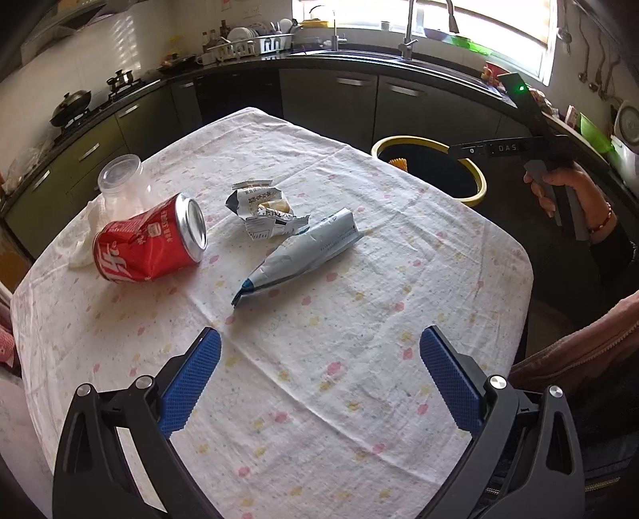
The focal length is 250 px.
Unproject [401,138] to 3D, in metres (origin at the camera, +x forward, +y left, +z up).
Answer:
(0.457, -0.182, 0.269)

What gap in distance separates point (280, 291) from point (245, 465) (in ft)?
0.446

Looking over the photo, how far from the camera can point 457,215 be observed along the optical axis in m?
0.247

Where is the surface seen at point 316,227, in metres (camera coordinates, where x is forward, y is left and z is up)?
(0.195, 0.001, 0.029)

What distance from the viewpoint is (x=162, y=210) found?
16.6 centimetres

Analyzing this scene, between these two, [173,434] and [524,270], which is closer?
[173,434]

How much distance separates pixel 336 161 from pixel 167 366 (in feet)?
0.994

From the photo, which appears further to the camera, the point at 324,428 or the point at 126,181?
the point at 126,181

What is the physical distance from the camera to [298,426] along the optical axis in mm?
133

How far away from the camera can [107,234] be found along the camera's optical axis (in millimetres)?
159

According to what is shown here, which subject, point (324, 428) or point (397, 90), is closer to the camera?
point (324, 428)

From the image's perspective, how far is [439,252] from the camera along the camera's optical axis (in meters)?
0.216

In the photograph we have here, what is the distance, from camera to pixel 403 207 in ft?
0.821

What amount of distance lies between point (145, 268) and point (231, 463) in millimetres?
167

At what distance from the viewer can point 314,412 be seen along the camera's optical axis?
0.139 m

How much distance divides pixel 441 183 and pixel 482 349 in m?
0.453

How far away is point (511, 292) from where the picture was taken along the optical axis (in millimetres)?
185

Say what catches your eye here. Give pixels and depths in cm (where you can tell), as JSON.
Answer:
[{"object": "crumpled snack wrapper", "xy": [264, 212], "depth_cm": 20.9}, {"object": "cloth-covered table", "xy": [360, 399], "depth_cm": 14.4}, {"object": "grey-blue pouch", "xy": [300, 256], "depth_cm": 18.1}, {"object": "clear plastic jar", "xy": [120, 180]}, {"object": "crushed red can", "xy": [152, 240], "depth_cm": 16.5}, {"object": "white tissue", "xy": [80, 244]}]
